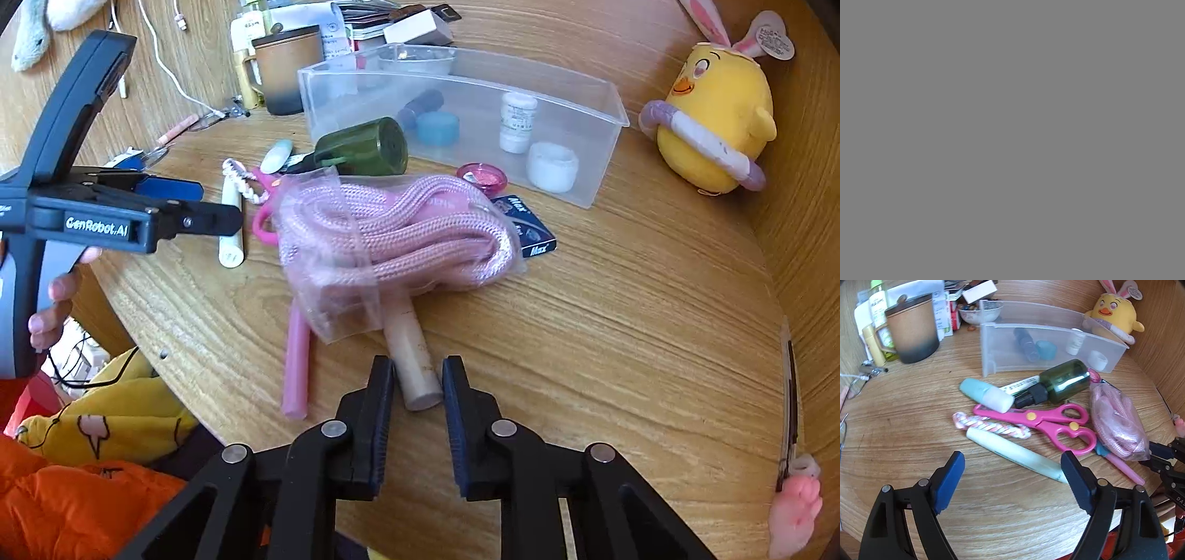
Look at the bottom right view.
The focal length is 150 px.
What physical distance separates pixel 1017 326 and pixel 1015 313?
0.536 ft

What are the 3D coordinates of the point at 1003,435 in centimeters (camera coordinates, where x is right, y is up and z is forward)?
(-1.0, -1.6, 14.6)

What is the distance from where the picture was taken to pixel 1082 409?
0.151 meters

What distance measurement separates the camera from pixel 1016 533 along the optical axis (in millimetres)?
95

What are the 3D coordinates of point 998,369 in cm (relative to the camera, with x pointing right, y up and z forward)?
(-1.9, 6.9, 19.2)

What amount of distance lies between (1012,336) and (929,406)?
13.0cm

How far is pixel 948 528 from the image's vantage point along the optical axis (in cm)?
9.0

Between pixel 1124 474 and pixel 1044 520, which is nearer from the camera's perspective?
pixel 1044 520

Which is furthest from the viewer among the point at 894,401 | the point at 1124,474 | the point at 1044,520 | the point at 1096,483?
the point at 894,401

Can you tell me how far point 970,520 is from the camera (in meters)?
0.099

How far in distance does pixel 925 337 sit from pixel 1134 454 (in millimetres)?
330

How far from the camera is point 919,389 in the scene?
0.171 metres

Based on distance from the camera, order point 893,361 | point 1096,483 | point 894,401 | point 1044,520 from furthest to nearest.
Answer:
1. point 893,361
2. point 894,401
3. point 1044,520
4. point 1096,483

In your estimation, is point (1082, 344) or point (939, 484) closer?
point (939, 484)

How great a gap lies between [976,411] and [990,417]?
0.054 feet

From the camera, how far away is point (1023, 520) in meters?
0.102

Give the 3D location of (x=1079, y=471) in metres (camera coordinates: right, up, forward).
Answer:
(0.041, -0.032, 0.079)

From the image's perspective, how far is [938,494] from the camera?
6.3cm

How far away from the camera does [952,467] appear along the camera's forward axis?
8.7cm

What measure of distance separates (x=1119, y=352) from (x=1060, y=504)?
0.260m

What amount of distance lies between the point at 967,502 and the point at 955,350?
0.242 meters

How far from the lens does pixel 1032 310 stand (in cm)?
24.3

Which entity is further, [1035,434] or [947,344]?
[947,344]
